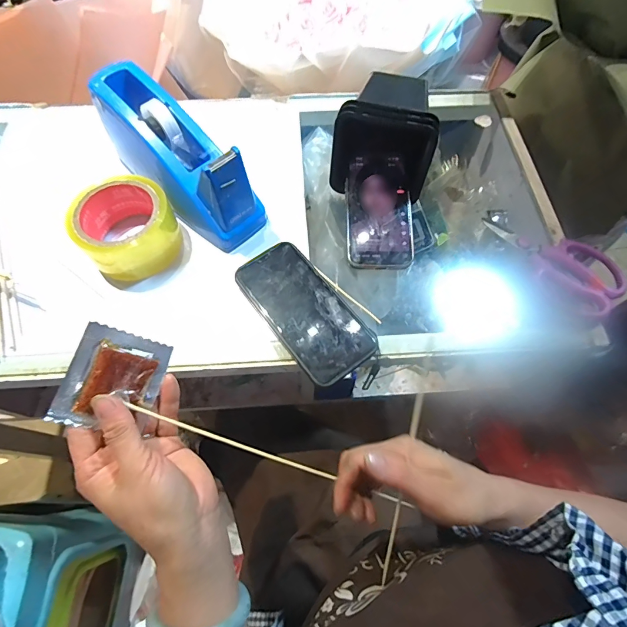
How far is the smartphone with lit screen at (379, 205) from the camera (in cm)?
43.1
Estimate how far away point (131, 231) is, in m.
0.381
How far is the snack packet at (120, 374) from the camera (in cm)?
26.4
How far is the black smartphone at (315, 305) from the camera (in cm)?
38.6
